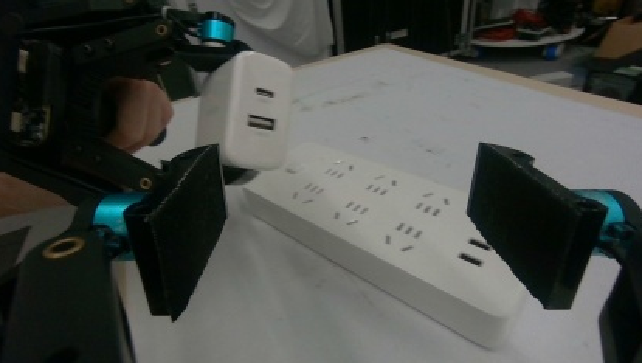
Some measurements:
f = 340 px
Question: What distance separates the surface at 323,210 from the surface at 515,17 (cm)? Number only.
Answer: 309.1

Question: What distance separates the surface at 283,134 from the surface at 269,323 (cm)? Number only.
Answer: 12.6

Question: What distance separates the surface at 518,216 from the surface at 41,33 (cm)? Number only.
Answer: 20.5

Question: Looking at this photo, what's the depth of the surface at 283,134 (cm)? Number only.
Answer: 14.4

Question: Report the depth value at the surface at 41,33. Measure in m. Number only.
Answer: 0.152

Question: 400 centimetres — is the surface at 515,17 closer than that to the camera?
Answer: yes

